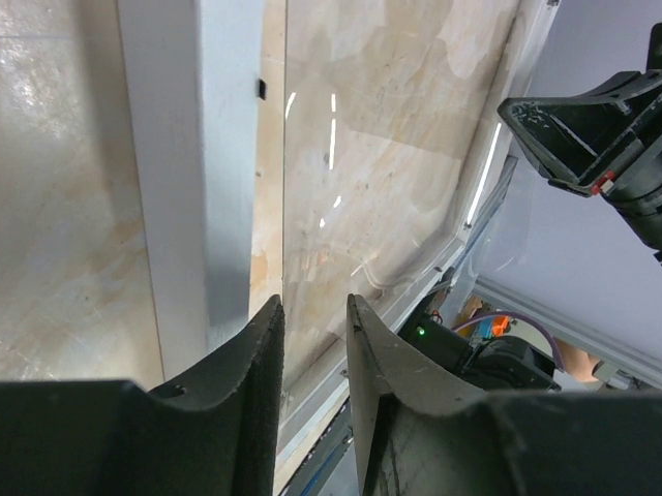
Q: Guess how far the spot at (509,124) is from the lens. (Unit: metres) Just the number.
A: 0.338
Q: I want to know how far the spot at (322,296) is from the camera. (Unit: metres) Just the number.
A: 0.263
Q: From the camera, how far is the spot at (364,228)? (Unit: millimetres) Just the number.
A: 273
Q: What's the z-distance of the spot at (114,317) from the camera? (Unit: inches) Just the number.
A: 5.2
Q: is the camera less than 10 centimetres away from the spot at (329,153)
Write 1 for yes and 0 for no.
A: 0
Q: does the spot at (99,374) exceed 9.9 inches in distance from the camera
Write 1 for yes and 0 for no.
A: 0
